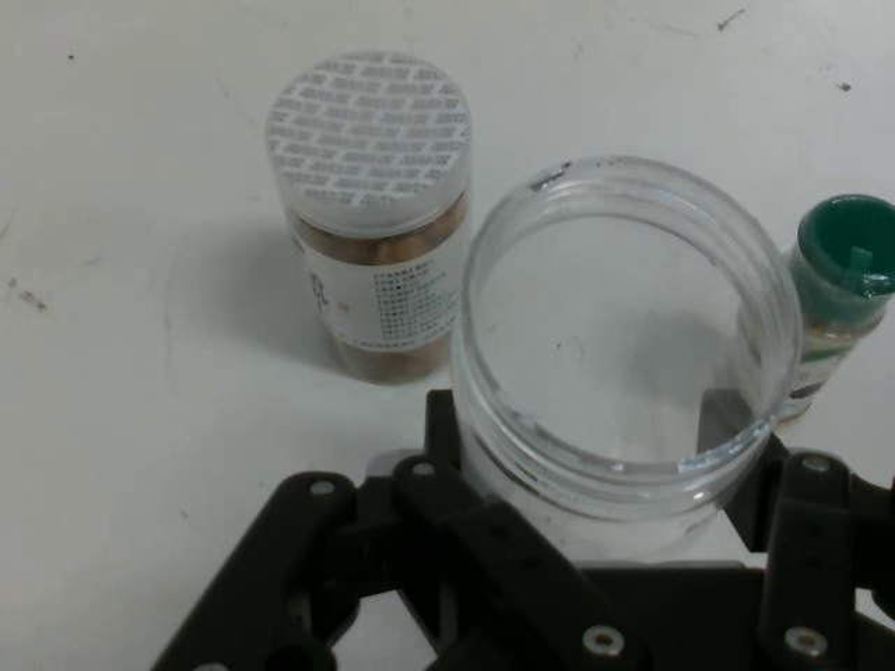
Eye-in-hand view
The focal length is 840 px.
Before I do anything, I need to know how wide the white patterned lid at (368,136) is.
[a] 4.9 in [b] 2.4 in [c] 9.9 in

[b] 2.4 in

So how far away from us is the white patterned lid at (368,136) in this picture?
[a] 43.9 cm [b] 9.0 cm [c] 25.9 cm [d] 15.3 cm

[c] 25.9 cm

